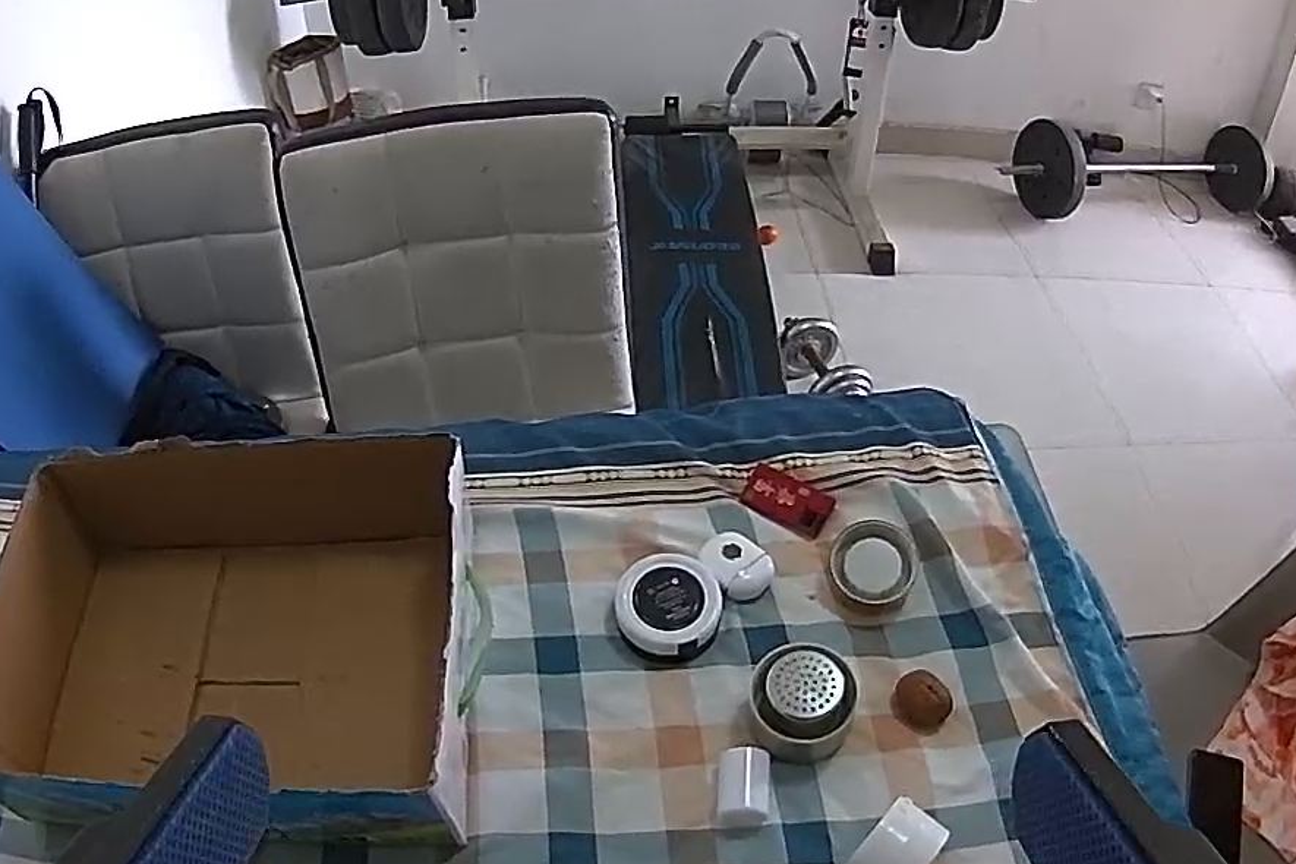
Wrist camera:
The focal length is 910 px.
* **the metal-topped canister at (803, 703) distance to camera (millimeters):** 536
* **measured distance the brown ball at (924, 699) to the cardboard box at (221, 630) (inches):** 19.8
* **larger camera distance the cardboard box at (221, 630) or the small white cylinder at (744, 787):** cardboard box
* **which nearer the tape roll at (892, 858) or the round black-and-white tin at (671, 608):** tape roll
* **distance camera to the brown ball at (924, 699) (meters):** 0.566
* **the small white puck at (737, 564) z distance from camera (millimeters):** 644
